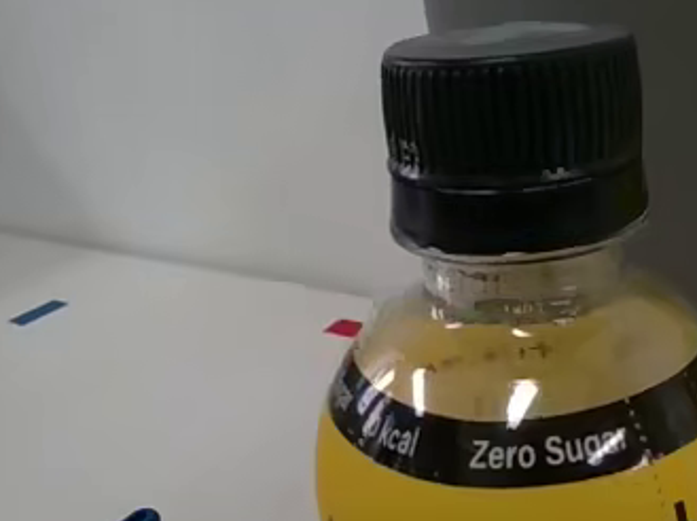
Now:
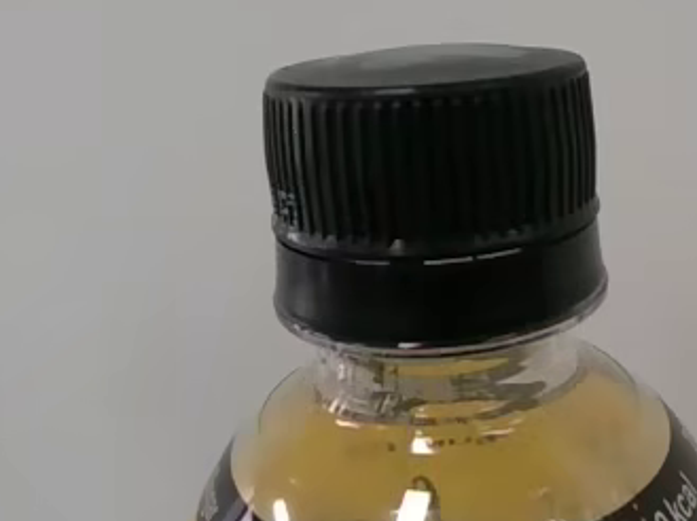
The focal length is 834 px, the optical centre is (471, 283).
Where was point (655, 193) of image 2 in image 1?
out of view
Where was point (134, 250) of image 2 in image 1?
out of view
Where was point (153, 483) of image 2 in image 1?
out of view
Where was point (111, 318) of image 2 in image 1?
out of view
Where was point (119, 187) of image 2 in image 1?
out of view
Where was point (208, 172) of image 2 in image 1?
out of view
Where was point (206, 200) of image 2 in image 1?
out of view
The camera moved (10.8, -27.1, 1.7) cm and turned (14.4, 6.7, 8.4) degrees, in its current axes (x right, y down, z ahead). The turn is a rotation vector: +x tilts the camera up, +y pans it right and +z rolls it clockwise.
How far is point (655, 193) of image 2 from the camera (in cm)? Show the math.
Same point in image 1: out of view, so can't triangulate
Estimated depth ≈ 27.4 cm
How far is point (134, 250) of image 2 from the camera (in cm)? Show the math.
Same point in image 1: out of view, so can't triangulate
Estimated depth ≈ 33.4 cm
